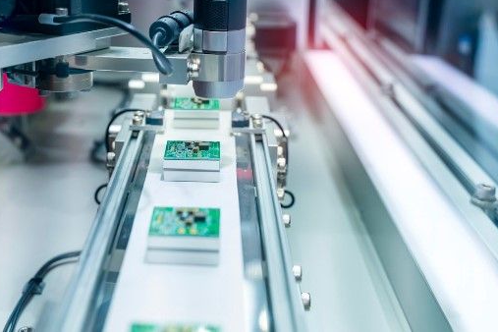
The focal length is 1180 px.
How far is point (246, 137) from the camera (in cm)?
124.8
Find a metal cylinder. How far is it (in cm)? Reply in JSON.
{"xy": [218, 40], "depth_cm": 98.1}
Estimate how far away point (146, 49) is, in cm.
101.4
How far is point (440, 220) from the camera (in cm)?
130.3
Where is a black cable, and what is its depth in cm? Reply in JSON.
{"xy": [127, 28], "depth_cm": 97.7}
